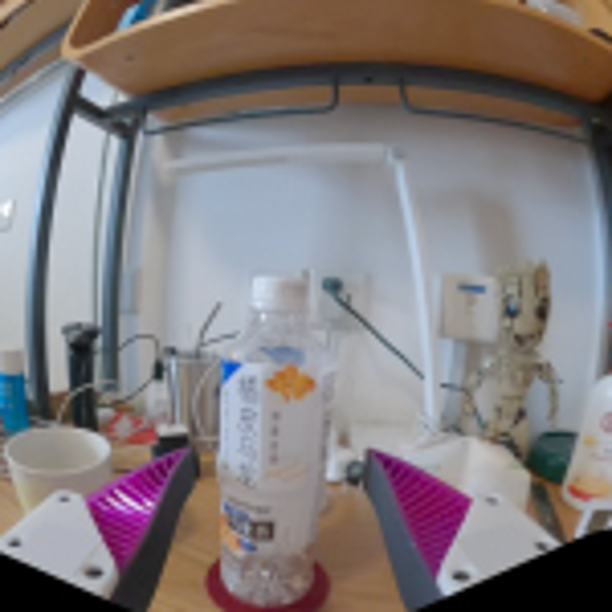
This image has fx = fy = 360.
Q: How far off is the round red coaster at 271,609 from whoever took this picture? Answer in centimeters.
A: 16.2 cm
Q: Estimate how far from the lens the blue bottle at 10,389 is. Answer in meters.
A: 0.295 m
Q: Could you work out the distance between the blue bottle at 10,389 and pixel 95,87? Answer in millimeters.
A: 699 mm
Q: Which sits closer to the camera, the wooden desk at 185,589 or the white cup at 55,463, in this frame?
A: the wooden desk
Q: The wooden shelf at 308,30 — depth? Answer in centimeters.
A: 31.2 cm
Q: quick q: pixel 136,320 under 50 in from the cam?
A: yes
